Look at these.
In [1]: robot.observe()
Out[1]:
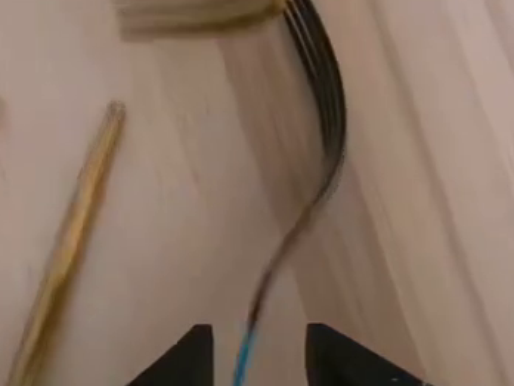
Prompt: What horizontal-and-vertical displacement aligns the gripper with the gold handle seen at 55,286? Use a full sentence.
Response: The end effector points straight at the gold handle seen at 55,286 after shifting 0.055 meters left and 0.003 meters up.

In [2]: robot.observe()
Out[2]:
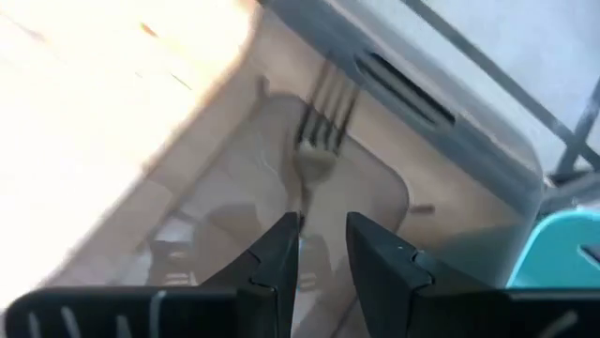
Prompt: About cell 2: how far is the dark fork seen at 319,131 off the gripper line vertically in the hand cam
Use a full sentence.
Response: On the wrist cam picture, the dark fork seen at 319,131 is away from where the fingers aim, vertically, by 0.011 meters up.

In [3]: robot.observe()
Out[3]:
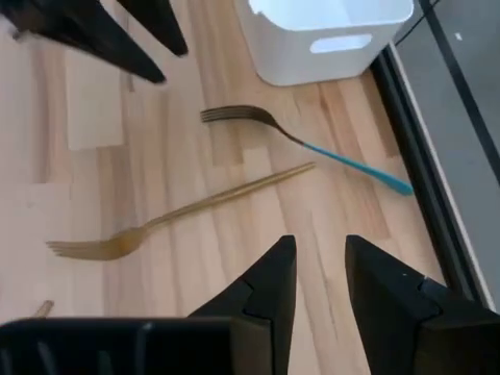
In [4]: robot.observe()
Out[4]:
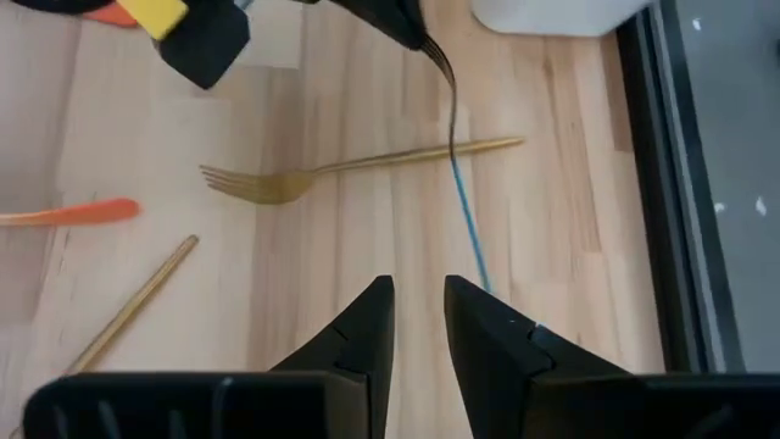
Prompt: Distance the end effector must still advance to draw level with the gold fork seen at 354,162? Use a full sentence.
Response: Depth-wise, along the approach, the gold fork seen at 354,162 lies in front of the fingers by 0.160 meters.

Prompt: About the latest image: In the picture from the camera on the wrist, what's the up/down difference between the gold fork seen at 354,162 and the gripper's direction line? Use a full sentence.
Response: In the gripper frame, the gold fork seen at 354,162's up/down displacement from the approach line is 0.001 meters up.

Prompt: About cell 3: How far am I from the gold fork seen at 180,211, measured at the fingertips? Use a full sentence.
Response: The distance from the fingertips to the gold fork seen at 180,211 is 0.190 meters.

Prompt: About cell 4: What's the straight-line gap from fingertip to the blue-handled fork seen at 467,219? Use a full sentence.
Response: The distance separating the blue-handled fork seen at 467,219 from the fingertips is 0.163 meters.

